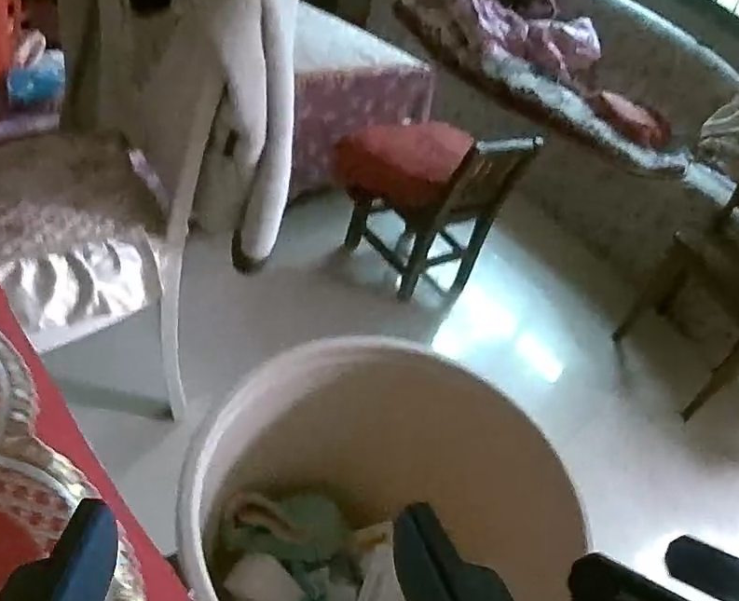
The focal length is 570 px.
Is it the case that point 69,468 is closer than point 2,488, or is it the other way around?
point 2,488

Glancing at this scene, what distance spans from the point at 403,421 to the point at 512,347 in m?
1.197

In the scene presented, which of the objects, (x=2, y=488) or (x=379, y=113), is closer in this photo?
(x=2, y=488)

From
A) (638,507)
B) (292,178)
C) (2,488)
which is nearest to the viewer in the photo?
(2,488)

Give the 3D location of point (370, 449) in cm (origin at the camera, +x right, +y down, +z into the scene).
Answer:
(0.2, 12.2, 46.3)

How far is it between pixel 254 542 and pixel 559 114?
2.025m

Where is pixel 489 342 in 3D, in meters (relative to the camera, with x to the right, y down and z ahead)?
(0.334, 0.108, 1.564)

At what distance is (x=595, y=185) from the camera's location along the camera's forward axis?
202.1 centimetres

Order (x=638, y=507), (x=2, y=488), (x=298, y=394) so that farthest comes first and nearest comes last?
(x=638, y=507) → (x=298, y=394) → (x=2, y=488)

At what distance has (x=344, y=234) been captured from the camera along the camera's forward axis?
1711 mm

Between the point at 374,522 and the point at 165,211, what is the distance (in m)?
0.567

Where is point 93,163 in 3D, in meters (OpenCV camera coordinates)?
(-0.453, -0.245, 0.874)

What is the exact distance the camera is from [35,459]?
220mm

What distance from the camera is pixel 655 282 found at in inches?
64.30

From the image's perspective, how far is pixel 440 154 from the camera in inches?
56.02

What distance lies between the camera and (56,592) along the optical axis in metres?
0.073

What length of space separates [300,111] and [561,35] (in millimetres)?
1455

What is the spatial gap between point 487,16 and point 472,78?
32.8 centimetres

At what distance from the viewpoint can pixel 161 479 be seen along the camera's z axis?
0.990 meters

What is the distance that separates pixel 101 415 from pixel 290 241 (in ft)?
2.484

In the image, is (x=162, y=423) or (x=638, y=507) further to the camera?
(x=638, y=507)

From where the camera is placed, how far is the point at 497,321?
5.381 feet

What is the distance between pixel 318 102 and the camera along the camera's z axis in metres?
1.540
